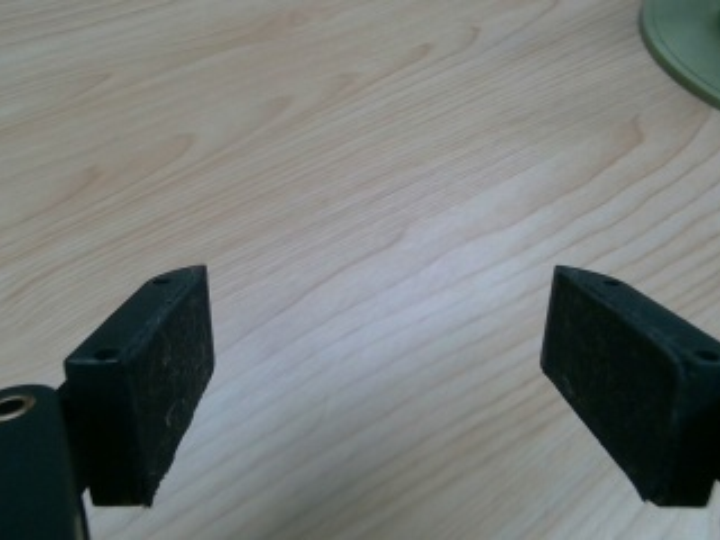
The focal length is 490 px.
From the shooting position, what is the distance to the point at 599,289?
3.56 inches

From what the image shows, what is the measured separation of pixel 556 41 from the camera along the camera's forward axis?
0.267m

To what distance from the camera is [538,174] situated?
213 mm

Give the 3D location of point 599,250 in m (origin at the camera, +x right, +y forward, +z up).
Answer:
(0.091, 0.192, 0.007)

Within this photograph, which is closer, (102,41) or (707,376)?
(707,376)

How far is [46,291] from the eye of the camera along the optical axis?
16.9 cm

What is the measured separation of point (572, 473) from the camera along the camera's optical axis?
14.7cm

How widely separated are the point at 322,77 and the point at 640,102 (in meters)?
0.154

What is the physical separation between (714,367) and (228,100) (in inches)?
8.56

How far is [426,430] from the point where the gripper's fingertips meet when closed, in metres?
0.059

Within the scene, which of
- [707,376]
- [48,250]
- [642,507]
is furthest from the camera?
[48,250]

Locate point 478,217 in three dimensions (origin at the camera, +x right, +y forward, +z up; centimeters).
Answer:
(4.7, 19.8, 2.1)

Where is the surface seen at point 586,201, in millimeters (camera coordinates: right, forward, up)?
(92, 206, 28)

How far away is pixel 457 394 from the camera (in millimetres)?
158

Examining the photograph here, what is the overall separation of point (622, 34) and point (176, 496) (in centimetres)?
30.6

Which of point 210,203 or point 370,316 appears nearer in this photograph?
point 370,316

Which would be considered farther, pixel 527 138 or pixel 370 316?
pixel 527 138

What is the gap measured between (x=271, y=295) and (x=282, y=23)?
0.172 m

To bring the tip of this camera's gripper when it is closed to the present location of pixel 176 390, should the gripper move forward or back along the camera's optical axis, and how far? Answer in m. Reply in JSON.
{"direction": "back", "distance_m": 0.034}

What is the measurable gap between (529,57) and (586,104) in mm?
42

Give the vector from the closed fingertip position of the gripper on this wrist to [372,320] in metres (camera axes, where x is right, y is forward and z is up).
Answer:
(0.001, 0.057, -0.010)

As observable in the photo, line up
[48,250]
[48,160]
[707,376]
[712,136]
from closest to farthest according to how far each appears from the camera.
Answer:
[707,376]
[48,250]
[48,160]
[712,136]

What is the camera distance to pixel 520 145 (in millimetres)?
222

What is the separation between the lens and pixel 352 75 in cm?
24.4

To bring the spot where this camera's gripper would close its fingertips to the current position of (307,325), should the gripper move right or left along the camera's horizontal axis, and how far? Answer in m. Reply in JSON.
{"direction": "left", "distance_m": 0.021}

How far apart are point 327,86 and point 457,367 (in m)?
0.151

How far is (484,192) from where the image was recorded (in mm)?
206
